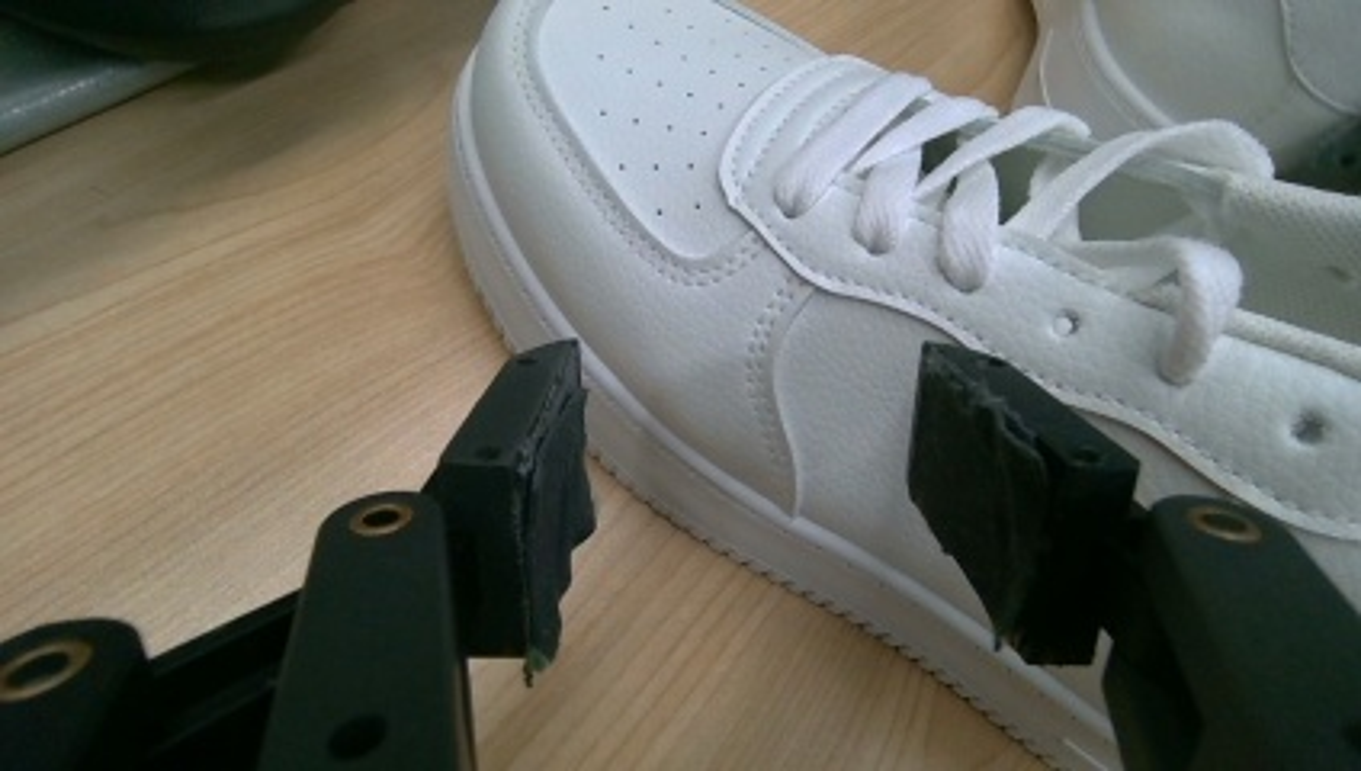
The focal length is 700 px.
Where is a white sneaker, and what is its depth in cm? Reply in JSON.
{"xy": [707, 226], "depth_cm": 13.1}
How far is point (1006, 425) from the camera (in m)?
0.079
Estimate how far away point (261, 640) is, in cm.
6.6
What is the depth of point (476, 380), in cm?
16.8
